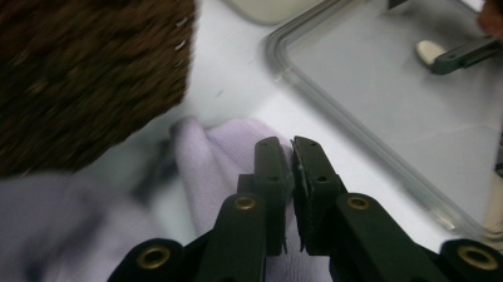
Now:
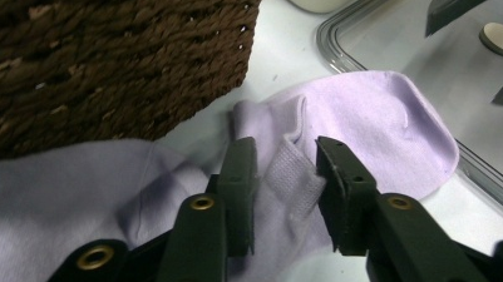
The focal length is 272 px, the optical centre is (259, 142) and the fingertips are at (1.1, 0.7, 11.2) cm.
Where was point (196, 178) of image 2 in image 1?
[131, 212]
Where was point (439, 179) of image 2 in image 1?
[377, 188]
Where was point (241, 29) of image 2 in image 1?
[176, 47]
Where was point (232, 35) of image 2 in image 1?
[167, 53]
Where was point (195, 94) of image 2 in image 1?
[125, 117]
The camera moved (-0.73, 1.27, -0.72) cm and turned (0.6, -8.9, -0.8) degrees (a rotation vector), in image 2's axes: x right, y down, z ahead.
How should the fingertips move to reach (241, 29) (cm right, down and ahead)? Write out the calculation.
Same point in image 1: (176, 47)
Lens distortion: small
Corrected for the turn = (176, 47) rotated by (-0.6, 8.9, 0.8) degrees = (222, 52)
Disparity in y = 52 - 29 = 23 px
Pixels from centre = 52 - 142 = -90 px
Depth = (focal length * move down - pixels from centre * move ahead) / disparity = (272 * 1.27 - (-90) * (-0.72)) / 23 = (345.44 - 64.8) / 23 = 280.64 / 23 = 12.2 cm
Right of the camera = (x - centre x) * depth / focal length = (241 - 259) * 12.2 / 272 = -0.8 cm
Down from the camera = (y - centre y) * depth / focal length = (29 - 142) * 12.2 / 272 = -5.1 cm
From the fingertips = (right, down, depth) - fingertips = (-0.8, -5.1, 12.2) - (1.1, 0.7, 11.2) = (-1.9, -5.8, 1.0) cm
Between the fingers? no
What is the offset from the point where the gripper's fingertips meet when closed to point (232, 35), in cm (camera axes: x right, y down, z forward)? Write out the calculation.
Same point in image 1: (167, 53)
Lens distortion: small
Corrected for the turn = (167, 53) rotated by (-0.6, 8.9, 0.8) degrees = (213, 59)
Disparity in y = 59 - 35 = 24 px
Pixels from centre = 59 - 142 = -83 px
Depth = (focal length * move down - pixels from centre * move ahead) / disparity = (272 * 1.27 - (-83) * (-0.72)) / 24 = (345.44 - 59.76) / 24 = 285.68 / 24 = 11.9 cm
Right of the camera = (x - centre x) * depth / focal length = (232 - 259) * 11.9 / 272 = -1.2 cm
Down from the camera = (y - centre y) * depth / focal length = (35 - 142) * 11.9 / 272 = -4.7 cm
From the fingertips = (right, down, depth) - fingertips = (-1.2, -4.7, 11.9) - (1.1, 0.7, 11.2) = (-2.3, -5.4, 0.7) cm
Between the fingers? no
